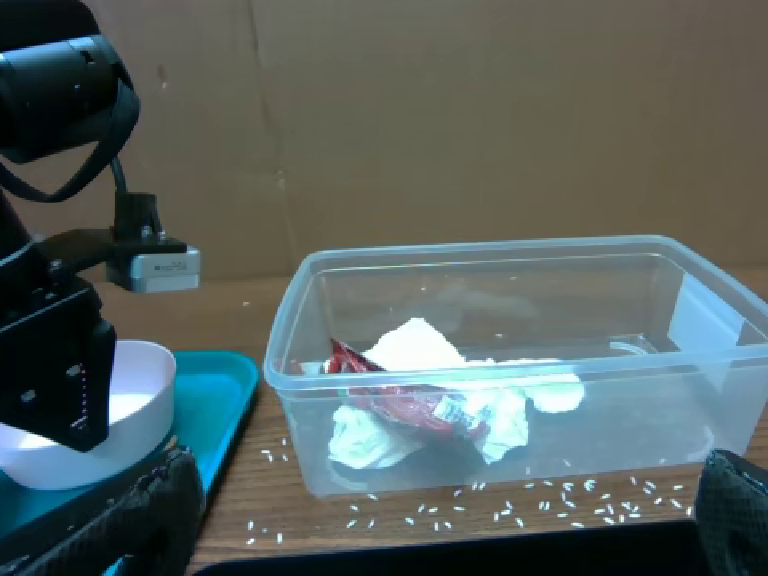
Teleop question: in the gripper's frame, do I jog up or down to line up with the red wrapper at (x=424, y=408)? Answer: down
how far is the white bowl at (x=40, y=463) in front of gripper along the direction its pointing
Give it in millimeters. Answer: 151 millimeters
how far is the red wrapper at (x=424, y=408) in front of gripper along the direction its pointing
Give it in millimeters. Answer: 168 millimeters
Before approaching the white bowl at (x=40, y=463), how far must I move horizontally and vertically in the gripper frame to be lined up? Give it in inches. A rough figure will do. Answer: 9 inches left / 6 inches down
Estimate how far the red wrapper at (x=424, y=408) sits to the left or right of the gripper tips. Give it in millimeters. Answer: 13 millimeters left
